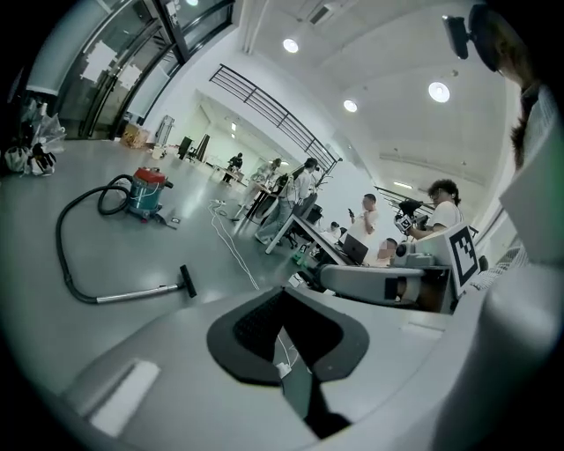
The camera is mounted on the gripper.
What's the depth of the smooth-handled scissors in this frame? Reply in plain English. I don't see the smooth-handled scissors anywhere in the frame.
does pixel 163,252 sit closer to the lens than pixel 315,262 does Yes.
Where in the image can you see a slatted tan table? I don't see the slatted tan table anywhere in the frame.
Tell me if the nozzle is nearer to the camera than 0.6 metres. No.
